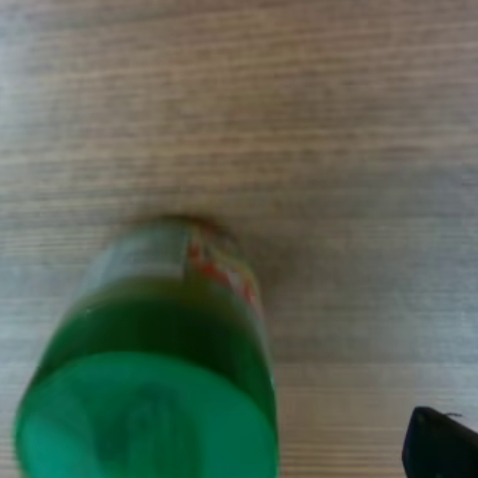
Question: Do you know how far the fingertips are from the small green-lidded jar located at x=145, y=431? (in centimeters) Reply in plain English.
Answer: The small green-lidded jar located at x=145, y=431 is located 0.9 cm from the end effector's fingertips.

